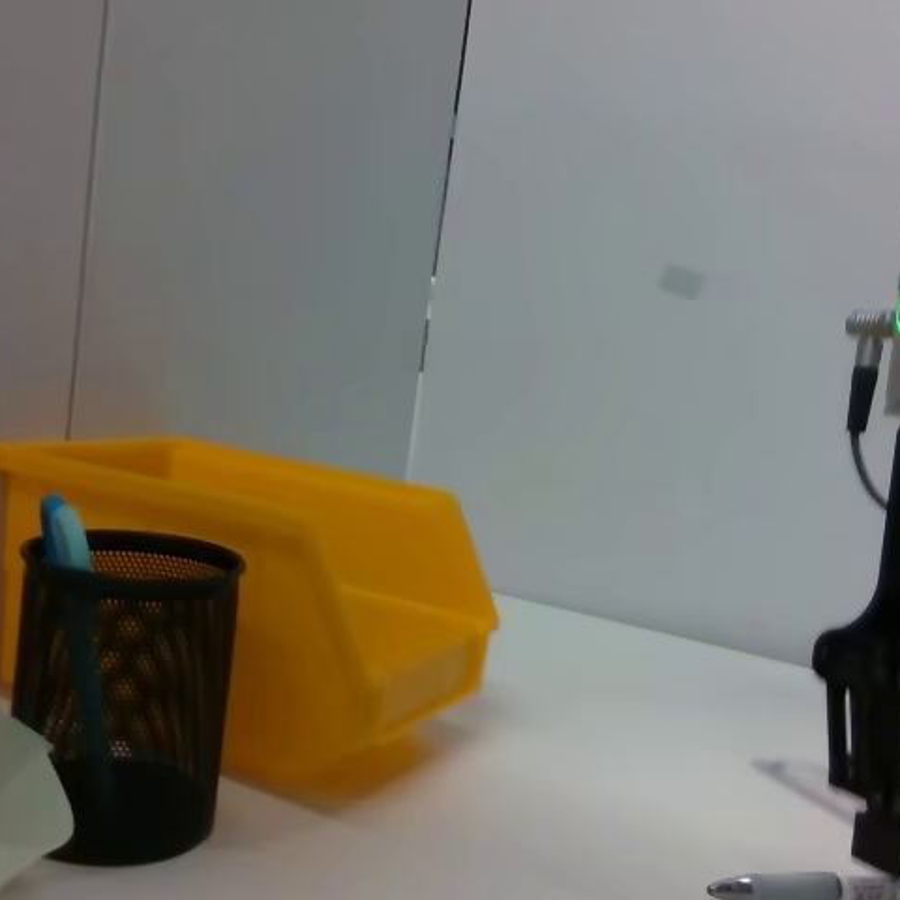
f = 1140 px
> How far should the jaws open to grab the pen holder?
I'd put it at 79 mm.
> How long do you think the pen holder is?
Maybe 130 mm.
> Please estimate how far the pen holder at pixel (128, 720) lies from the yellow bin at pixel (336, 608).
Just about 96 mm.
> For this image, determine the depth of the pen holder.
It's about 410 mm away.
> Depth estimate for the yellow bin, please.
The depth is 465 mm.
